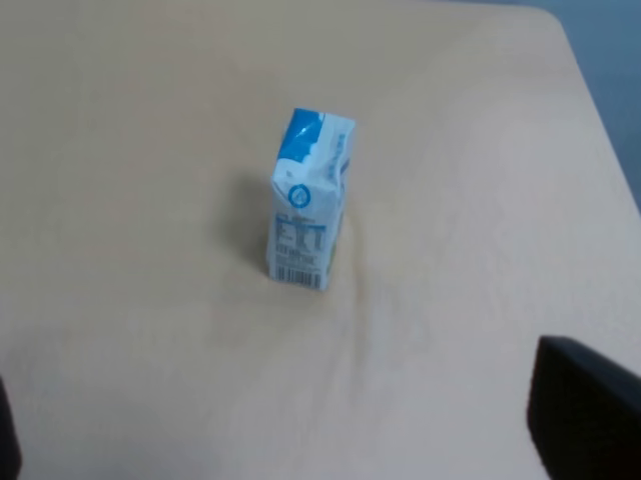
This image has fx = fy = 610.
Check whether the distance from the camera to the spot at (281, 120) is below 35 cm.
No.
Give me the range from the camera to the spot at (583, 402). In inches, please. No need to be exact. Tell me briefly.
The z-distance from the camera to the spot at (583, 402) is 4 in.
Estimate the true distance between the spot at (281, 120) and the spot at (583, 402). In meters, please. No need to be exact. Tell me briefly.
Taking depth into account, the spot at (281, 120) and the spot at (583, 402) are 0.41 m apart.
